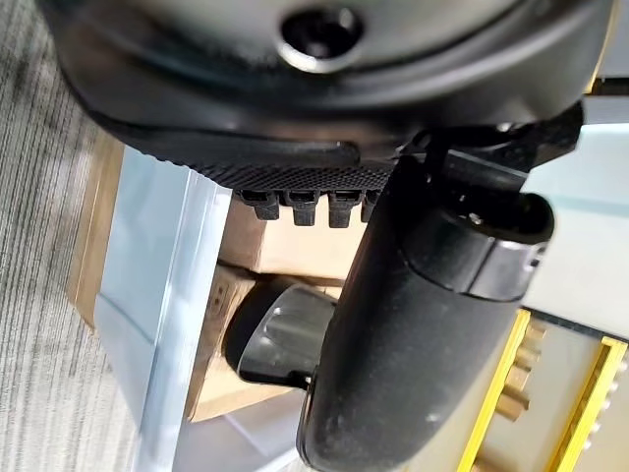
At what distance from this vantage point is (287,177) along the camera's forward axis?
90 millimetres

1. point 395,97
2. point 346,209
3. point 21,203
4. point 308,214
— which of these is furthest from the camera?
point 21,203

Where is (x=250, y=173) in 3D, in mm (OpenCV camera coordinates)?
(-23, -22, 87)

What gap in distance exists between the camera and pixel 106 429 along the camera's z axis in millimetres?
629

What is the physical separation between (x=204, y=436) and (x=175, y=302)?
0.221 metres

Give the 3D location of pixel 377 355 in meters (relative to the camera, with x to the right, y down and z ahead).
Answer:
(0.011, 0.024, 0.067)

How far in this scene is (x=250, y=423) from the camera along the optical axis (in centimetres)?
36.7

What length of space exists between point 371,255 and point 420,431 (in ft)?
0.156

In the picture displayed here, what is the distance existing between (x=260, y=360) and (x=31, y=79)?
19.93 inches

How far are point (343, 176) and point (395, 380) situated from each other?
56 millimetres

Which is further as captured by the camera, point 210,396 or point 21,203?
point 21,203

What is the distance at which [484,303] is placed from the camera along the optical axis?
58mm

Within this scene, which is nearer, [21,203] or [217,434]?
[217,434]

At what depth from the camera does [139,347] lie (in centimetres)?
21.8

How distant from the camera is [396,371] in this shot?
0.067 m

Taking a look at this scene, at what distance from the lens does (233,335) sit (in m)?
0.319

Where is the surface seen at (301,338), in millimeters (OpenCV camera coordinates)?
(-35, 108, 361)

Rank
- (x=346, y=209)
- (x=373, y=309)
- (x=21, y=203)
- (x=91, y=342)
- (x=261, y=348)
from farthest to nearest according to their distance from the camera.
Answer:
(x=91, y=342) → (x=21, y=203) → (x=261, y=348) → (x=346, y=209) → (x=373, y=309)

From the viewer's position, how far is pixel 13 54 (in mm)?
385

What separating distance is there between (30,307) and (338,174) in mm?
634

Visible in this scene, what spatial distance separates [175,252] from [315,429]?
0.159 m

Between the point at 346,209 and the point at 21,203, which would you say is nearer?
the point at 346,209

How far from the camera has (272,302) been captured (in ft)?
1.036
